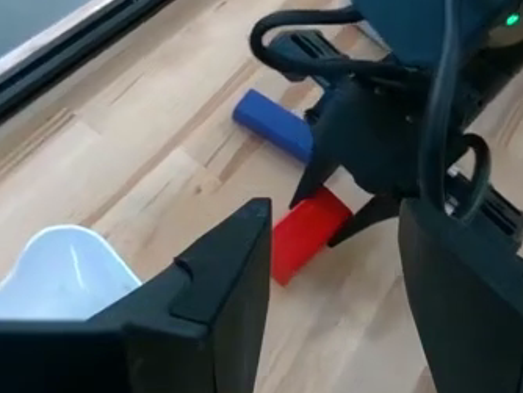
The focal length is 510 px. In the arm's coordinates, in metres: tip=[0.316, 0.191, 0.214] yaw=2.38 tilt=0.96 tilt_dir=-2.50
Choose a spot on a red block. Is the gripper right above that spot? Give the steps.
Red block: at (313, 219)
Where the gripper would land: (227, 381)
Gap right in the picture ≈ 0.045 m
Gap up in the picture ≈ 0.092 m
Picture right, in the arm's axes = (cos(yaw), sin(yaw)) = (cos(2.38), sin(2.38)) = (-0.724, 0.690)
Picture up, in the arm's axes = (-sin(yaw), cos(yaw)) = (-0.690, -0.724)
Move = gap right · picture right + gap up · picture up = 0.045 · (-0.724, 0.690) + 0.092 · (-0.690, -0.724) = (-0.096, -0.036) m
New position = tip + move = (0.316, 0.191) + (-0.096, -0.036) = (0.220, 0.155) m
Length of the move = √((-0.096)² + (-0.036)²) = 0.103 m
Lined up (within 0.02 m)? 0.103 ≥ 0.02, so no
